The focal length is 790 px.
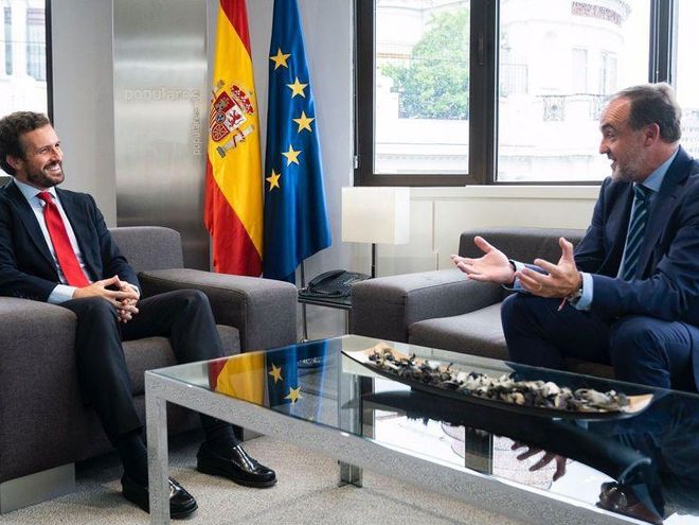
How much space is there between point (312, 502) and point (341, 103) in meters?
2.41

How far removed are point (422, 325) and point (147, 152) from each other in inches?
85.5

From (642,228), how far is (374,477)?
1.06 m

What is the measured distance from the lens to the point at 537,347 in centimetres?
227

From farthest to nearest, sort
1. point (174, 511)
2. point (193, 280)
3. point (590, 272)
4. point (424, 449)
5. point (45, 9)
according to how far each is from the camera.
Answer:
point (45, 9) → point (193, 280) → point (590, 272) → point (174, 511) → point (424, 449)

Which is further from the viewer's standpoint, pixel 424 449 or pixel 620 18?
pixel 620 18

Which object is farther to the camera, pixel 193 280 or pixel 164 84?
pixel 164 84

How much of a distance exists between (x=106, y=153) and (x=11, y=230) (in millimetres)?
2042

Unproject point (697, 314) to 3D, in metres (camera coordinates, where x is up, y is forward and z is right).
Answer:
(-0.14, 2.08, 0.91)

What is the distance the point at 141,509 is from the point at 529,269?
48.7 inches

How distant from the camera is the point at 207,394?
67.3 inches

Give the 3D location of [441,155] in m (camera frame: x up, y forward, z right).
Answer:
(0.53, 3.95, 0.46)

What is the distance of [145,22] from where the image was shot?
4153mm

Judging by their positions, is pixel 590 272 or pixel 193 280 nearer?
pixel 590 272

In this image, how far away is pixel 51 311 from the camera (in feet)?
7.21

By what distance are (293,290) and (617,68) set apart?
5.63ft

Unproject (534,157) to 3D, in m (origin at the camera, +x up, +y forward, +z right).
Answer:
(0.49, 3.68, 0.86)

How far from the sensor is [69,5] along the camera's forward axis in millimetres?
4351

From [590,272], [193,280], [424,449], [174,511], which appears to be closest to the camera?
[424,449]

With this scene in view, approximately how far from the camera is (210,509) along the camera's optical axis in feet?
7.03

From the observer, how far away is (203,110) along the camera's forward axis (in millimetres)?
4295

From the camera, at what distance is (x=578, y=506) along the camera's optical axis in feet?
3.59

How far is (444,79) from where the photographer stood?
392 cm
